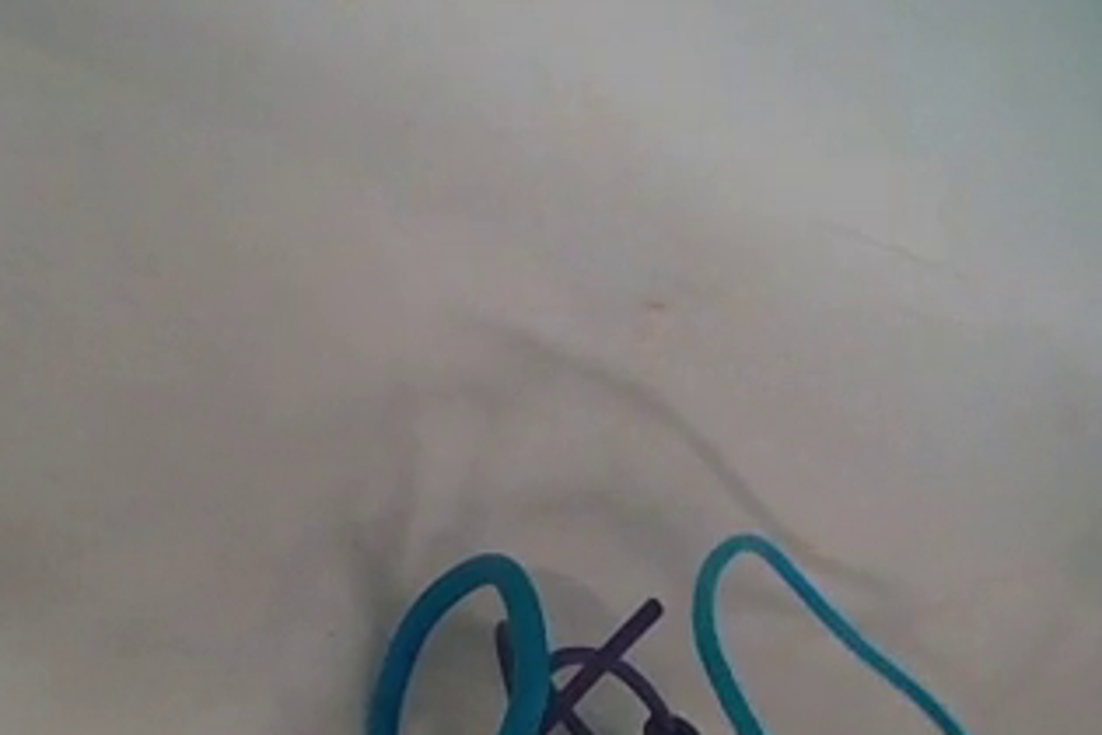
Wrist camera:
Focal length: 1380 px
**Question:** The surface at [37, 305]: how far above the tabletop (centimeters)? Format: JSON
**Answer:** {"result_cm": 0.0}

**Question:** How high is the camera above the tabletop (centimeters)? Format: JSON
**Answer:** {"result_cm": 12.5}

